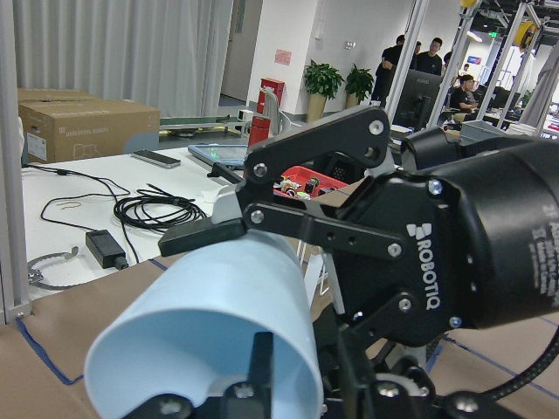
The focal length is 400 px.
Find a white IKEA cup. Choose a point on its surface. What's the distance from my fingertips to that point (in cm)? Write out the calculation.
Where the fingertips would meet: at (313, 356), depth ~ 16.0 cm
White IKEA cup: at (181, 340), depth ~ 17.7 cm
Ahead = object depth - fingertip depth = 17.7 - 16.0 = 1.7 cm
Right of the fingertips ~ -5.6 cm
Down from the fingertips ~ -0.1 cm
Straight-line distance = sqrt(ahead**2 + right**2 + down**2) = sqrt(1.7**2 + (-5.6)**2 + (-0.1)**2) = 5.9 cm
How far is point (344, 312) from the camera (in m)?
0.18
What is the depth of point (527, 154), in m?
0.16
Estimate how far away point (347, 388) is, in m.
0.14
